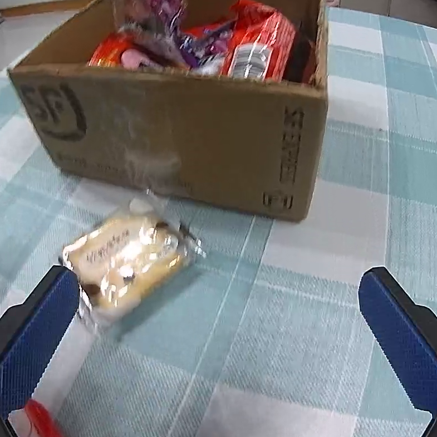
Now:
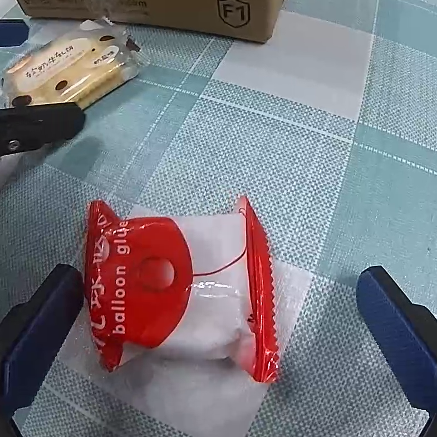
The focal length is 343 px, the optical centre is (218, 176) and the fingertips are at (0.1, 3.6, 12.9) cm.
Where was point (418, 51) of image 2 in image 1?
[425, 204]
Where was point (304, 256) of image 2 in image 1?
[350, 406]
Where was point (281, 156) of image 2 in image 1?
[327, 332]
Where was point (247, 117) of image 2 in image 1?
[296, 300]
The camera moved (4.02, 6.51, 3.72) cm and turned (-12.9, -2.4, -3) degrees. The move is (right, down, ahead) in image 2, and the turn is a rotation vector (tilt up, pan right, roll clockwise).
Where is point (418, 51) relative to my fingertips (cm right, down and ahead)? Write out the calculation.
Same point in image 1: (425, 204)
Lens distortion: too large to triangulate
Depth by eye: about 19.7 cm
Right of the camera: about 13.9 cm
Down from the camera: about -8.7 cm
From the fingertips = (right, down, depth) - fingertips = (13.9, -8.7, 19.7) - (0.1, 3.6, 12.9) = (13.8, -12.3, 6.8) cm
If I closed now, would that point be between the fingertips? no
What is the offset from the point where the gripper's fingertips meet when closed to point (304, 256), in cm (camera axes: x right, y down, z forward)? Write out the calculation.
Same point in image 1: (350, 406)
Lens distortion: too large to triangulate
Depth by eye: about 13.8 cm
Right of the camera: about 3.6 cm
Down from the camera: about 3.4 cm
From the fingertips = (right, down, depth) - fingertips = (3.6, 3.4, 13.8) - (0.1, 3.6, 12.9) = (3.5, -0.2, 0.9) cm
If I closed now, would that point be between the fingertips? maybe
